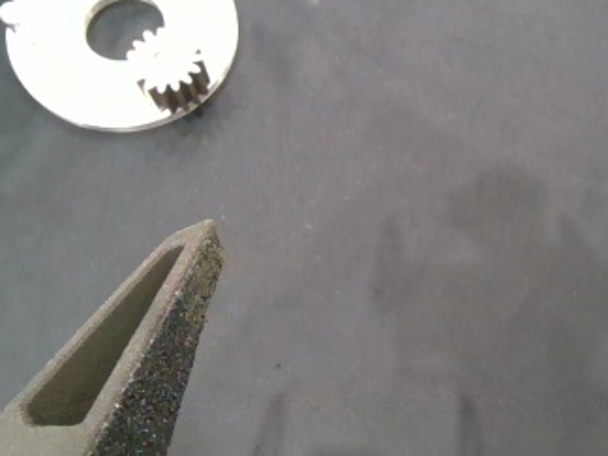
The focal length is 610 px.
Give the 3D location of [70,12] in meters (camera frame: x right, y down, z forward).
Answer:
(-0.143, -0.134, 0.416)

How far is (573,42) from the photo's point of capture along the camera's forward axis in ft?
1.306

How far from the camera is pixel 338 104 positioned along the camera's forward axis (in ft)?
1.288

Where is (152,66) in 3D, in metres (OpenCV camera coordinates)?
(-0.085, -0.093, 0.376)

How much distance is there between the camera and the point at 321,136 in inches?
15.21

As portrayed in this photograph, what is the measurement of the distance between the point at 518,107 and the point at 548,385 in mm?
178

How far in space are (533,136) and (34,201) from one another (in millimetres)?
305

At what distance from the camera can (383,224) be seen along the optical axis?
14.36 inches

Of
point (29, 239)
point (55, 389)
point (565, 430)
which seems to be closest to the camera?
point (55, 389)

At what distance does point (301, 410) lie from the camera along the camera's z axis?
13.11 inches

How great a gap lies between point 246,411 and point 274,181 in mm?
136

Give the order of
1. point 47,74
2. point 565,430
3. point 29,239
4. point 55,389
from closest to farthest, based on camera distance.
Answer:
1. point 55,389
2. point 565,430
3. point 29,239
4. point 47,74

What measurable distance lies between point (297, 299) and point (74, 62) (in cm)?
20.1

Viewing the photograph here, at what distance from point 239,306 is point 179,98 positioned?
5.15 inches

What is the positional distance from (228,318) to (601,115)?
26.9 cm

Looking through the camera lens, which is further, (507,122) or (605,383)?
(507,122)

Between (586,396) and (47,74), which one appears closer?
(586,396)

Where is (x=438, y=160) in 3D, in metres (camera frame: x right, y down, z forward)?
(0.084, -0.042, 0.376)

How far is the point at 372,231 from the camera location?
36.4cm

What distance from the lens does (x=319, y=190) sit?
37.4 centimetres

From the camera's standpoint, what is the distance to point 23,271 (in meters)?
0.370

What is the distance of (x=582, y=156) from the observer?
37.0 centimetres

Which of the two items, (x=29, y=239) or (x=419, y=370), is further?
(x=29, y=239)
